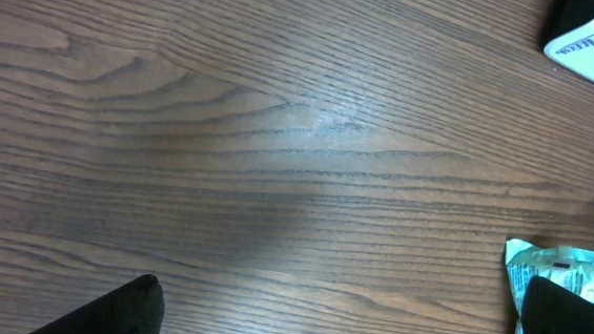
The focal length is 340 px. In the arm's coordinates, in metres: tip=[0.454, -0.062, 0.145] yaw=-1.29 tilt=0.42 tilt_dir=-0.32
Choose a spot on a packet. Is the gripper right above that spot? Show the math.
Packet: pixel (590, 273)
Going straight down, the gripper lands at: (283, 199)
Error right in the picture: about 0.226 m
Error up in the picture: about -0.056 m
Picture right, in the arm's axes = (cos(yaw), sin(yaw)) = (cos(-1.29), sin(-1.29)) = (0.277, -0.961)
Picture up, in the arm's axes = (-sin(yaw), cos(yaw)) = (0.961, 0.277)
Move = error right * picture right + error up * picture up = 0.226 * (0.277, -0.961) + (-0.056) * (0.961, 0.277) = (0.009, -0.233) m
Goal = tip + move = (0.454, -0.062) + (0.009, -0.233) = (0.463, -0.295) m
Distance to move = sqrt(0.009^2 + (-0.233)^2) = 0.233 m
Lined up (within 0.02 m)? 0.233 >= 0.02, so no
